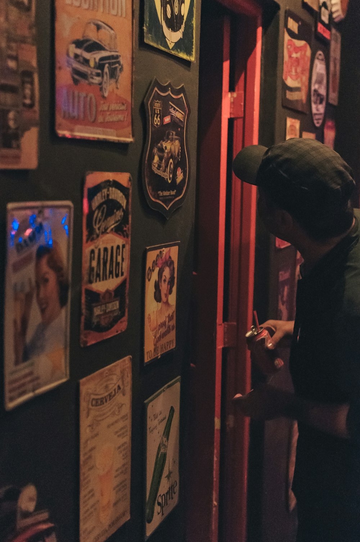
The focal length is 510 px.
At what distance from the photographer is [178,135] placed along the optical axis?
1.63 m

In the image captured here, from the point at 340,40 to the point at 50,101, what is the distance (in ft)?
9.12

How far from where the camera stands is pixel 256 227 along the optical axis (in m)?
2.31

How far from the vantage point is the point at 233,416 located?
2.33 metres

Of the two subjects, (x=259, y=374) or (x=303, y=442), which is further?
(x=259, y=374)

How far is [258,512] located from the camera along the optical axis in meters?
2.42

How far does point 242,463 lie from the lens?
234 cm

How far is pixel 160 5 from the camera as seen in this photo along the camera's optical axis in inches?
56.4

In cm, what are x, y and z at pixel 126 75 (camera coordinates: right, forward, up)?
(-13, 130, 49)

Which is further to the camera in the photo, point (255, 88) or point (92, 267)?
point (255, 88)

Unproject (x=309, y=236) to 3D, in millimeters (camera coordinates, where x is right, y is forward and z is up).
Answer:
(388, 1541, 103)

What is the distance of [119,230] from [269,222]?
0.52 m

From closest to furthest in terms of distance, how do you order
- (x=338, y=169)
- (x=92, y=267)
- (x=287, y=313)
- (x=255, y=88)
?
(x=92, y=267) → (x=338, y=169) → (x=255, y=88) → (x=287, y=313)

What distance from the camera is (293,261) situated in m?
2.79

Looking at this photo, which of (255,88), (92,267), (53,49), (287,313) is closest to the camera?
(53,49)

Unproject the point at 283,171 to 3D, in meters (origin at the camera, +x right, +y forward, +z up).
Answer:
(0.30, 1.51, 0.29)

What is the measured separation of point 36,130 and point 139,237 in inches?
19.9

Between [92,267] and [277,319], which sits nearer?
[92,267]

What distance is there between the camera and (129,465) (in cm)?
151

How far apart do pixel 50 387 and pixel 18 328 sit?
0.18m

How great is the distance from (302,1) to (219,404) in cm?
198

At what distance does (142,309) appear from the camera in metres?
1.51

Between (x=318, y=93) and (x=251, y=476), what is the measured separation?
2.08 m
